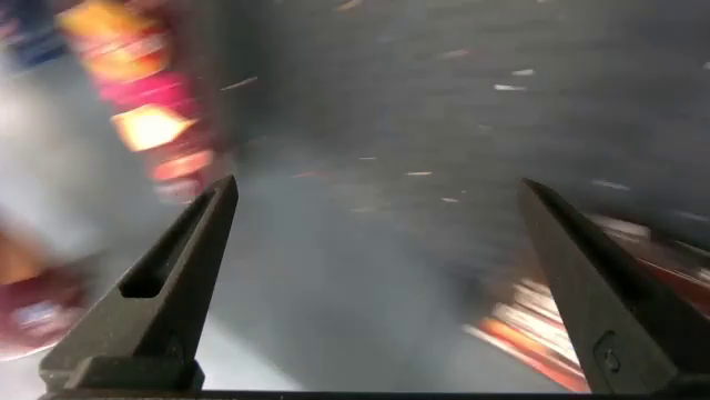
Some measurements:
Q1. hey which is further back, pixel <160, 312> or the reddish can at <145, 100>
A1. reddish can at <145, 100>

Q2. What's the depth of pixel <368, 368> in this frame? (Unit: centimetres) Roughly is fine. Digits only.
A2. 29

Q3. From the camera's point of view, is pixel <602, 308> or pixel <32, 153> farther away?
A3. pixel <32, 153>

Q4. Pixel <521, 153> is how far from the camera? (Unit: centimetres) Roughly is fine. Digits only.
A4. 25

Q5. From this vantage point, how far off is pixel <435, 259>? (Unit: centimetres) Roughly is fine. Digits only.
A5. 35

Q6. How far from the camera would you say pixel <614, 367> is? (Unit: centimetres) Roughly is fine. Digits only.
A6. 8

